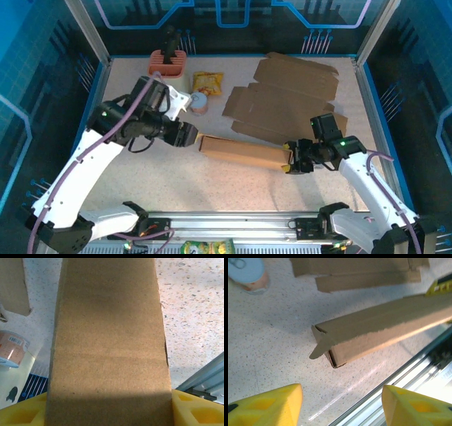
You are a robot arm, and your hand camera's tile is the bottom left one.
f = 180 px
lateral/vertical alignment correction for the paper box at (109, 334)
Give it in millimeters.
3 mm left / 37 mm up

What distance separates the paper box at (109, 334) from the camera, in millimeters?
77 mm

